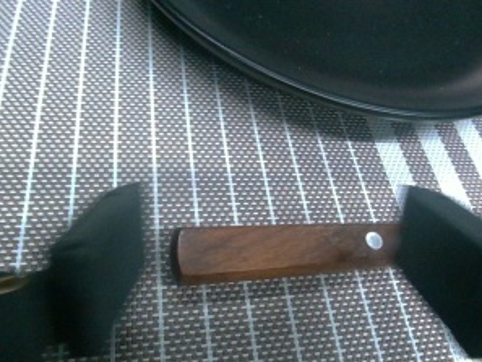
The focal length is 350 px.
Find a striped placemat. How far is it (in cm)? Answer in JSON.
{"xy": [219, 146], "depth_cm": 12.8}
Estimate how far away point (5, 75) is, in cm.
12.4
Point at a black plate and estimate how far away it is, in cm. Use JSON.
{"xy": [382, 49], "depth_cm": 16.0}
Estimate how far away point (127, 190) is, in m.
0.087
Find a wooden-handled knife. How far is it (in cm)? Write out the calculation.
Position in the image: (284, 250)
Endpoints: (285, 226), (286, 275)
Apparent size = √((286 - 285)² + (275 - 226)²) = 49 px
True size ≈ 1.4 cm
Depth = focal length · true size / apparent size = 350 · 1.4 / 49 = 10.0 cm
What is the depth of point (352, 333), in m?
0.107
